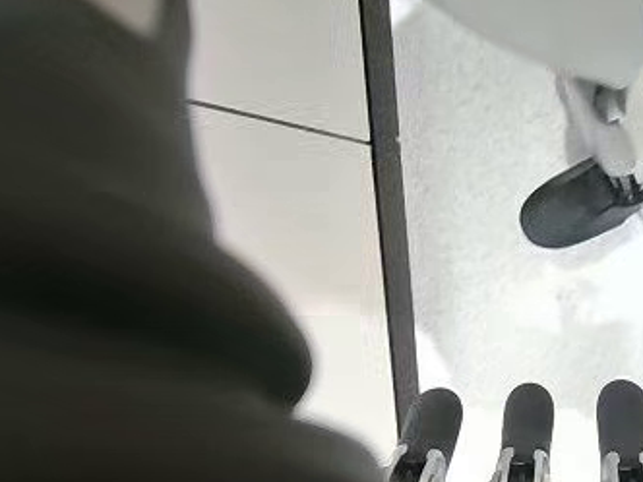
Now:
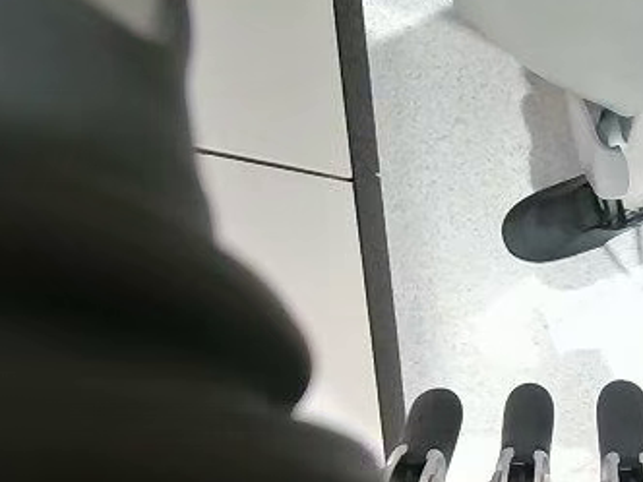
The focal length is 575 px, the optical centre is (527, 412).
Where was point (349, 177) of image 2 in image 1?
[367, 139]
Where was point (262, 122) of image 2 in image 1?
[282, 84]
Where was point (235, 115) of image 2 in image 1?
[255, 76]
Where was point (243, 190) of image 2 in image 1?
[261, 152]
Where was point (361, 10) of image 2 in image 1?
out of view
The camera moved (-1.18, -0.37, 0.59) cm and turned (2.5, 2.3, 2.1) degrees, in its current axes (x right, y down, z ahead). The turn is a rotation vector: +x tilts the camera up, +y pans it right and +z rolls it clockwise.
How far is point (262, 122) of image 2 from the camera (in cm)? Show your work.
Match in image 1: (282, 84)
Lens distortion: small
Without the rotation = (282, 84) rotated by (-2.5, -2.3, -2.1) degrees = (249, 120)
Parallax in x = 249 - 262 = -13 px
Pixels from centre = 249 - 527 = -278 px
Depth = (focal length * move right - pixels from centre * move ahead) / parallax = (575 * (-1.18) - (-278) * 0.59) / (-13) = (-678.5 - (-164.02)) / (-13) = -514.48 / (-13) = 39.6 cm
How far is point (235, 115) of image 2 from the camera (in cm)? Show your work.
Match in image 1: (255, 76)
Lens distortion: small
Without the rotation = (255, 76) rotated by (-2.5, -2.3, -2.1) degrees = (221, 113)
Parallax in x = 221 - 235 = -14 px
Pixels from centre = 221 - 527 = -306 px
Depth = (focal length * move right - pixels from centre * move ahead) / parallax = (575 * (-1.18) - (-306) * 0.59) / (-14) = (-678.5 - (-180.54)) / (-14) = -497.96 / (-14) = 35.6 cm
